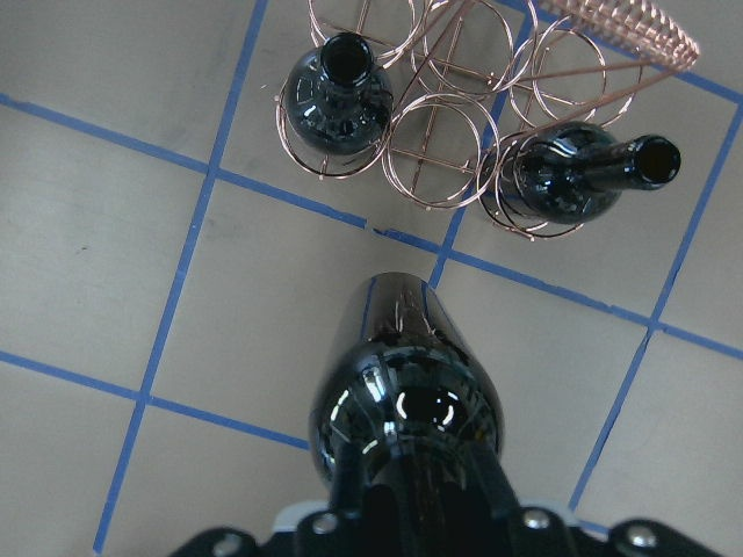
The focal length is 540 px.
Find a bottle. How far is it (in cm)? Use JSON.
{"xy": [339, 92], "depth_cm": 27.4}
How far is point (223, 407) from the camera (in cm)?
55.1
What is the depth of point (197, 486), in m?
0.56
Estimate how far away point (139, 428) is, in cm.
54.9
